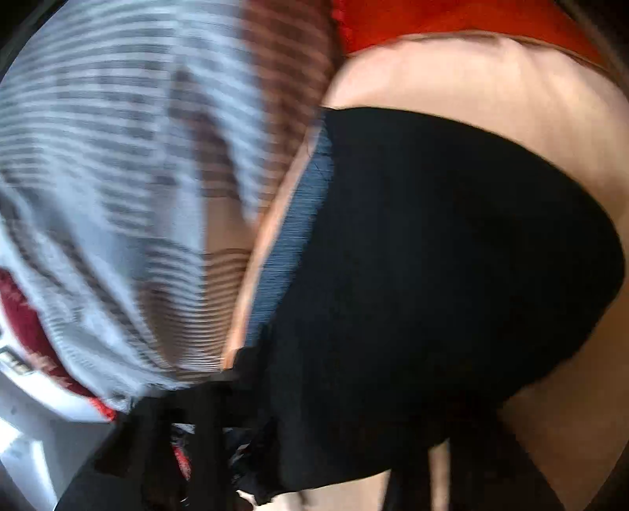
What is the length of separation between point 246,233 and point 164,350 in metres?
0.243

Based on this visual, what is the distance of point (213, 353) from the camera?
1.141 feet

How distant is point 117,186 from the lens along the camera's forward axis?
5.91 inches

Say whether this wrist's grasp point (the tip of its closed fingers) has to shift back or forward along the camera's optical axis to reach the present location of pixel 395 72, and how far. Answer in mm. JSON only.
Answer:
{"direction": "back", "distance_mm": 28}

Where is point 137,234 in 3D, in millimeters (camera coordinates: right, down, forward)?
(-160, -31, 184)

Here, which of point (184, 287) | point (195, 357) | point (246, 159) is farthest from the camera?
point (195, 357)

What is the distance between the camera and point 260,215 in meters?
0.214

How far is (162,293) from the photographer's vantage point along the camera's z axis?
0.236 m

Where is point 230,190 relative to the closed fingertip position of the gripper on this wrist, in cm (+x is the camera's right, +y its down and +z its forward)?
(-6.6, -10.1, 5.8)

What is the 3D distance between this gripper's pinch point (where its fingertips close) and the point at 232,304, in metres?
0.179

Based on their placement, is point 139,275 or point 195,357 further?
point 195,357

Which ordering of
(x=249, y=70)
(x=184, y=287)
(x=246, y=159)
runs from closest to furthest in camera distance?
(x=249, y=70) → (x=246, y=159) → (x=184, y=287)

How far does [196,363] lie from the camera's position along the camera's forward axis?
359mm

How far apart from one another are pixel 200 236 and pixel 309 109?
0.144m

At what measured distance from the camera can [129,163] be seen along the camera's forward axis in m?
0.142

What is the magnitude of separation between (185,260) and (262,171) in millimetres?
116

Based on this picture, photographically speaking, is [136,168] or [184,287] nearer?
[136,168]

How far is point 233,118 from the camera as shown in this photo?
0.474 ft

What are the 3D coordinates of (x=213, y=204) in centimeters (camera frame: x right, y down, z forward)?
(-8.1, -5.4, 19.0)

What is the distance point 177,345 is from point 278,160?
29.1 centimetres

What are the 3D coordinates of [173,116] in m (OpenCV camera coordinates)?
(-0.098, -0.110, 0.130)

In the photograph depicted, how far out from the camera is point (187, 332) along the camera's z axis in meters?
0.290

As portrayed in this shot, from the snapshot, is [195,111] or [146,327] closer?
[195,111]

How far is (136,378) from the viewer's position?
420 mm

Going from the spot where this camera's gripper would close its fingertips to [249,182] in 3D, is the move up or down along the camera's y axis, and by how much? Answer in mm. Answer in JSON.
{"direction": "up", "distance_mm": 106}

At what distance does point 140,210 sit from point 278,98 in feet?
0.485
